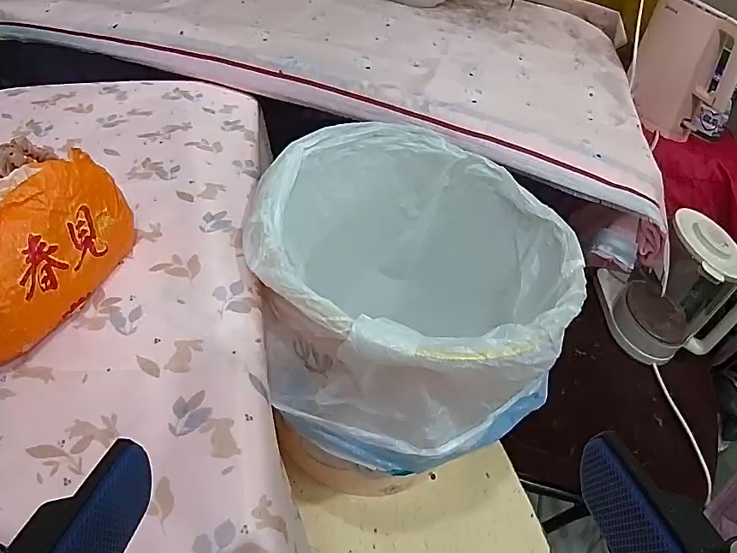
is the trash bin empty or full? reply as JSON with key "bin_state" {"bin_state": "empty"}
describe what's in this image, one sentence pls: A bin lined with a white plastic bag stands between cloth-covered surfaces, with an orange bag with red Chinese characters on the left, a glass jug-like appliance on the right, and two dark blue gripper fingers at the bottom edge.
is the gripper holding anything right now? No, nothing between the fingers.
Check whether the width of the white bag located at (418, 278) is under 50 cm. Reply YES or NO. YES
